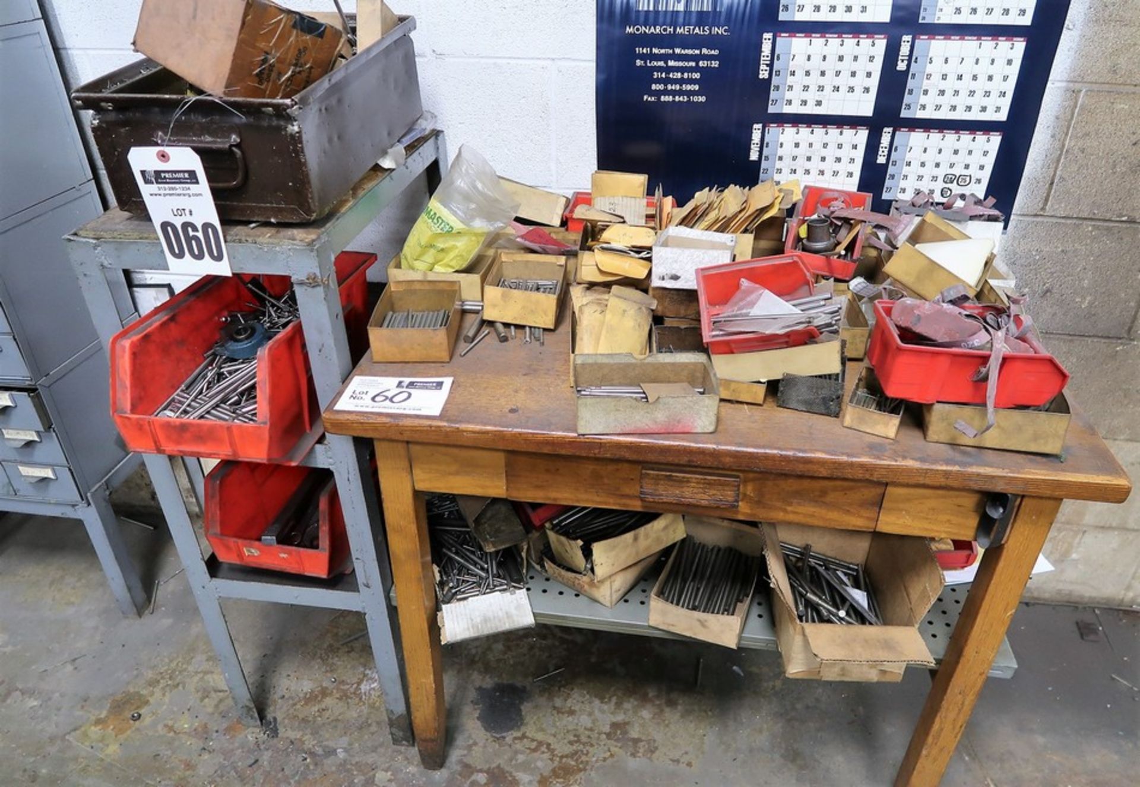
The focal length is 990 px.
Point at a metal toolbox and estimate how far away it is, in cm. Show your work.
Location: (263, 130)
Edge pixels: (96, 143), (421, 113)
Span in the image = sqrt((421 - 96)^2 + (143 - 113)^2) = 326 px
Actual span: about 45.0 cm
Distance = focal length * actual span / span in the image = 990 * 45.0 / 326 = 136.7 cm
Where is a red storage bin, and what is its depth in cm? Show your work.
Location: (184, 351)
Edge pixels: (111, 410), (366, 323)
Span in the image = sqrt((366 - 111)^2 + (410 - 323)^2) = 269 px
Actual span: about 39.5 cm
Distance = focal length * actual span / span in the image = 990 * 39.5 / 269 = 145.4 cm
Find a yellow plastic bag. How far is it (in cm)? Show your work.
Location: (458, 216)
Edge pixels: (420, 270), (493, 168)
Span in the image = sqrt((493 - 420)^2 + (270 - 168)^2) = 125 px
Actual span: about 20.7 cm
Distance = focal length * actual span / span in the image = 990 * 20.7 / 125 = 163.9 cm
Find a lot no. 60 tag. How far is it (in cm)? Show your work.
Location: (181, 209)
Edge pixels: (153, 147), (210, 272)
Span in the image = sqrt((210 - 153)^2 + (272 - 147)^2) = 137 px
Actual span: about 19.0 cm
Distance = focal length * actual span / span in the image = 990 * 19.0 / 137 = 137.3 cm
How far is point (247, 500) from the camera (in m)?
1.764
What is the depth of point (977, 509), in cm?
133.0
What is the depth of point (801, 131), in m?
1.776
